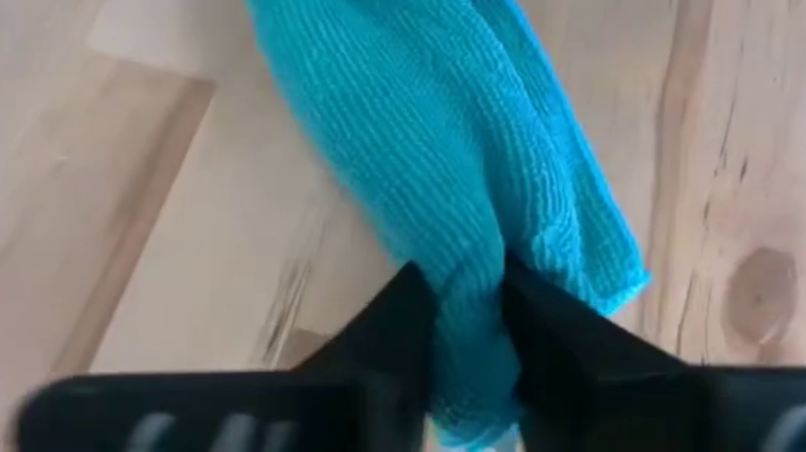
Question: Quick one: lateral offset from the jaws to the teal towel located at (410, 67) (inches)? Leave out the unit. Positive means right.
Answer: -0.5

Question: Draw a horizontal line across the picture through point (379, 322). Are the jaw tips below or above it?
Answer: above

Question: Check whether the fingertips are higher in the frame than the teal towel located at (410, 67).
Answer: no

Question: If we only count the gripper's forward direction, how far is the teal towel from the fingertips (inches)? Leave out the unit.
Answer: 0.4

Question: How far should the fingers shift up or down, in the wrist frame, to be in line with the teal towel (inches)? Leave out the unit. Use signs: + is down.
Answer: -1.8

